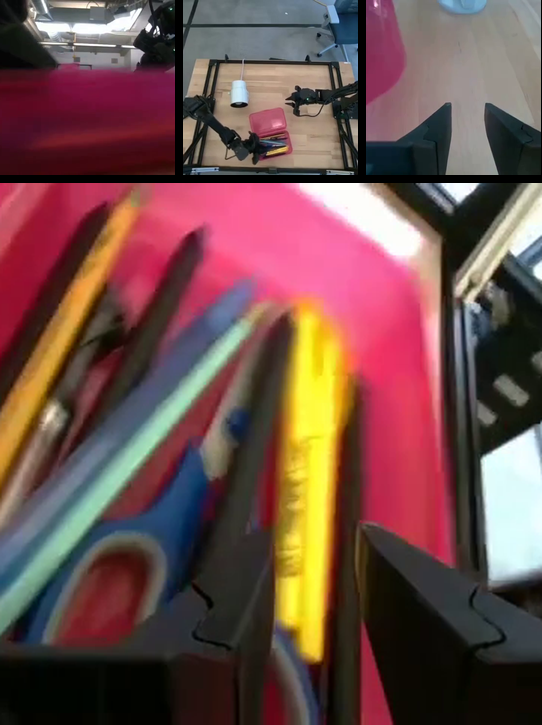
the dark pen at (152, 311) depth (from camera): 6.9 inches.
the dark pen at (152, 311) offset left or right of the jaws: 1.9 inches to the left.
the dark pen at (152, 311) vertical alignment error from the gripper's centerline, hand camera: 1.8 inches up.
